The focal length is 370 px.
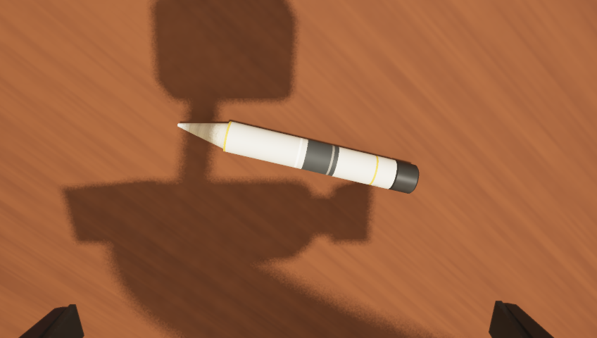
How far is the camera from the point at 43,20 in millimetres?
182

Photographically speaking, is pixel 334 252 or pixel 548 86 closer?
pixel 548 86

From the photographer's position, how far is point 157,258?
0.233 m

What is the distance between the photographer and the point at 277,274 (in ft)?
0.776

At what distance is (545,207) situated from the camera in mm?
216

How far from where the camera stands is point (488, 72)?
189 millimetres

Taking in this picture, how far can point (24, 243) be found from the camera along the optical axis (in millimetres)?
231

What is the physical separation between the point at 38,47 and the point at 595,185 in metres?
0.309

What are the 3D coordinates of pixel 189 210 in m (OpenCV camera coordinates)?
(-0.065, 0.025, 0.221)

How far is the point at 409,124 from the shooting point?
0.653ft

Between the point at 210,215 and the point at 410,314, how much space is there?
14.7 centimetres

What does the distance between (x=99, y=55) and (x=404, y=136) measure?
164 millimetres

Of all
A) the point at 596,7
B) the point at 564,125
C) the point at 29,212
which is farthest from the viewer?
the point at 29,212

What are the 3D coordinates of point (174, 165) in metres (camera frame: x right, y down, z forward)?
(-0.070, -0.002, 0.210)

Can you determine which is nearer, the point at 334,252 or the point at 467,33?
the point at 467,33

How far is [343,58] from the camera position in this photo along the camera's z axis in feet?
0.614

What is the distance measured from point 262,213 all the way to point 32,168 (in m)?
0.134

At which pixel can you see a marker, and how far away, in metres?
(308, 155), 0.190 metres
